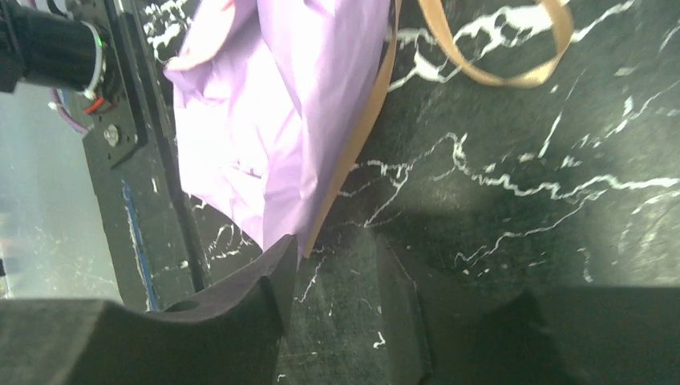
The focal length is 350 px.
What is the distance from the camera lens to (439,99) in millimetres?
162

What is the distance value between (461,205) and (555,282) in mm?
48

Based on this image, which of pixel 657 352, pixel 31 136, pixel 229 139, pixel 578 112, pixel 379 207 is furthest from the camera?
pixel 31 136

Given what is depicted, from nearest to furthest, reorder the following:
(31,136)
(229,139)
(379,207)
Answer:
(379,207)
(229,139)
(31,136)

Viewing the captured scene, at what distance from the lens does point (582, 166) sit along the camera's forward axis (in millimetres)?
133

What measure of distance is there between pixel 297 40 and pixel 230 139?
96 millimetres

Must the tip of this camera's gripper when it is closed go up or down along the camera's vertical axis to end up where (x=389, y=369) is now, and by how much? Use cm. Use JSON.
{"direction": "down", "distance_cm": 7.4}

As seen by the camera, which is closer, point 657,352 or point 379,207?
point 657,352

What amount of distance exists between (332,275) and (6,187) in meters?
0.62

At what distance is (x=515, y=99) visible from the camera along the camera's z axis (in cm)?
14.5

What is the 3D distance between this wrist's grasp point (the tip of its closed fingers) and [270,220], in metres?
0.04

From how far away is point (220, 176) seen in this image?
8.78 inches

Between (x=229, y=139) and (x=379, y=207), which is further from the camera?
(x=229, y=139)

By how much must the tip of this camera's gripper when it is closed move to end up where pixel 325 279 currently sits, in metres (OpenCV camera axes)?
(-0.007, 0.030, 0.056)

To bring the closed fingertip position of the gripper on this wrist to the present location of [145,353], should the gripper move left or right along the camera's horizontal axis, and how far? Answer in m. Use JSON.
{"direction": "left", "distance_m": 0.021}

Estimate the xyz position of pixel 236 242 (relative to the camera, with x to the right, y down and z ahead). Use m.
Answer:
(-0.073, 0.033, 0.246)

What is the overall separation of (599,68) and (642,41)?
0.01 metres

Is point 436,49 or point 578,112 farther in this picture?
point 436,49

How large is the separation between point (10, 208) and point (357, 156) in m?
0.62

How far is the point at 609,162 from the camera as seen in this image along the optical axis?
129 mm

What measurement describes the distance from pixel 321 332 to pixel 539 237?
13.2 centimetres

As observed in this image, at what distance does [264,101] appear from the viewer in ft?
0.61

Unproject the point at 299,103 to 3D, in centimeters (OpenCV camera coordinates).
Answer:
(-1.6, -3.7, 13.7)

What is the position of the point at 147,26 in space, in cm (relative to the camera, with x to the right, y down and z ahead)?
(-16.5, -14.4, 29.3)

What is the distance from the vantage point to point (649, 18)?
0.12m

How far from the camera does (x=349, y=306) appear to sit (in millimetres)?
197

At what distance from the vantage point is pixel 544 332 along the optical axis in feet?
0.11
